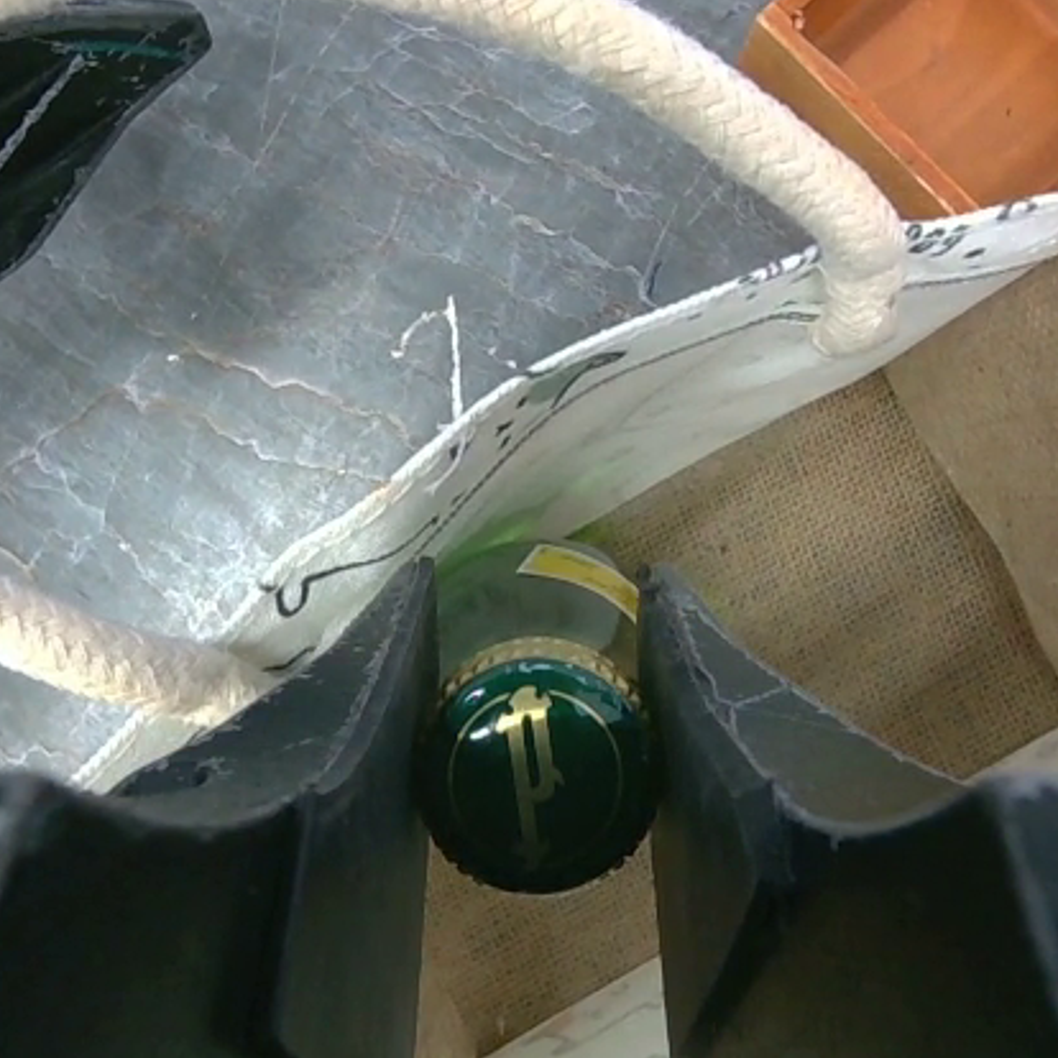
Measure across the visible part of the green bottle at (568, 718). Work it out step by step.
Actual size ≈ 2.4 cm
Edges: (430, 718), (645, 718)
Size in pixels = 645 - 430 = 215 px
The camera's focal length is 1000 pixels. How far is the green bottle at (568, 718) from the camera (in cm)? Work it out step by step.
Distance = focal length × actual size / size in pixels = 1000 × 2.4 / 215 = 11.2 cm
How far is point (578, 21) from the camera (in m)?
0.105
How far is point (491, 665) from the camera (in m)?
0.111
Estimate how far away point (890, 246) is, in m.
0.134
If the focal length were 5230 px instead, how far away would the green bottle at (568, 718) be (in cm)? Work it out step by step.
Distance = focal length × actual size / size in pixels = 5230 × 2.4 / 215 = 58.4 cm
